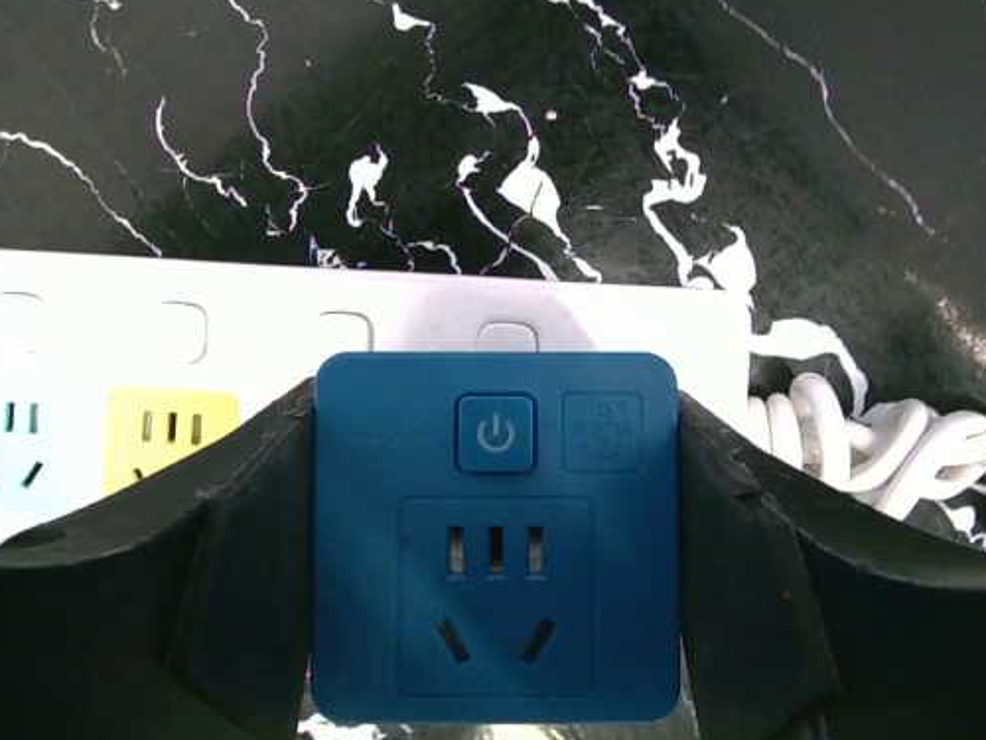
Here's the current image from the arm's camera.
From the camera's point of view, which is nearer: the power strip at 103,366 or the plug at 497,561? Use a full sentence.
Depth-wise, of the power strip at 103,366 and the plug at 497,561, the nearer is the plug.
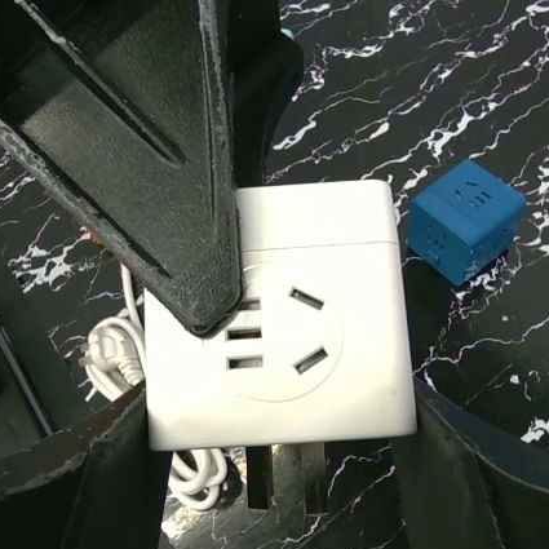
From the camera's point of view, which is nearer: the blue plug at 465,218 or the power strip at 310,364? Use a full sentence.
Depth-wise, of the blue plug at 465,218 and the power strip at 310,364, the nearer is the power strip.
